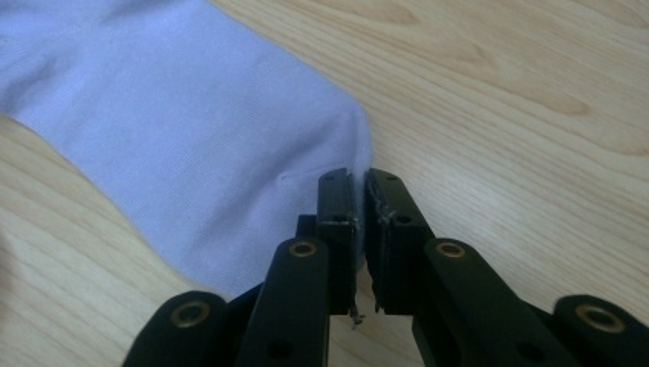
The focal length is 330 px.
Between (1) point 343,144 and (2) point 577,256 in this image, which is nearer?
(1) point 343,144

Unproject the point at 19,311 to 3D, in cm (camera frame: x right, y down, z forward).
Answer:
(-9.9, 4.2, 10.8)

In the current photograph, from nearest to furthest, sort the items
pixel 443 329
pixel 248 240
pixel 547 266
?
1. pixel 443 329
2. pixel 248 240
3. pixel 547 266

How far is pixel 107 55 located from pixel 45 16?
0.031 meters

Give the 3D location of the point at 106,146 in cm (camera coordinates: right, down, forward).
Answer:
(-8.1, -1.4, 12.3)

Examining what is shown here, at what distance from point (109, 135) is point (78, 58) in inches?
1.39

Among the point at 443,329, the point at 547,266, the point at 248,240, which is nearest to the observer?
the point at 443,329

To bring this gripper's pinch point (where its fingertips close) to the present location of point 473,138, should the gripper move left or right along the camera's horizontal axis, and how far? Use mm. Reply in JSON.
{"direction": "right", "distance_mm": 52}

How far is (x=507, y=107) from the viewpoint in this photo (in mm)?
141

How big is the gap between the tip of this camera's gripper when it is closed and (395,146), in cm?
3.5

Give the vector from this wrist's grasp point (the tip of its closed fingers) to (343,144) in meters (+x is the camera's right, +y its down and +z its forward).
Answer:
(-0.003, -0.019, -0.006)

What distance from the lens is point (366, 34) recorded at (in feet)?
0.472

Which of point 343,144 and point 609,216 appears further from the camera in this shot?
point 609,216

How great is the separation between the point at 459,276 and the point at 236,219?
0.212 ft

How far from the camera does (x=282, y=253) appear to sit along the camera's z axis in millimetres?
70

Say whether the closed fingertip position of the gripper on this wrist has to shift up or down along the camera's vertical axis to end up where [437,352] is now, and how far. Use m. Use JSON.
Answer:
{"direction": "down", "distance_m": 0.026}

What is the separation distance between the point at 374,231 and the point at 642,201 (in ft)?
0.424

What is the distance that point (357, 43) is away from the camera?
0.467 ft

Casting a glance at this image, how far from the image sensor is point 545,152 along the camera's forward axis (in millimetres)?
137

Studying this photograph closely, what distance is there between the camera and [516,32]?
151mm

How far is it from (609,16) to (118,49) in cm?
22.1

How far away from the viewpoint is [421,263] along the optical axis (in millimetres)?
71

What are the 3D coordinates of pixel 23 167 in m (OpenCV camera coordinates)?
(-0.108, -0.006, 0.118)

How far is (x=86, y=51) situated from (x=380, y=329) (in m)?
0.154

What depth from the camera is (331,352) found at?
0.367ft

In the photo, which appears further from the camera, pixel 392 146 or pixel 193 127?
pixel 392 146

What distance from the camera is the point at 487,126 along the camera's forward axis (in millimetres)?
138
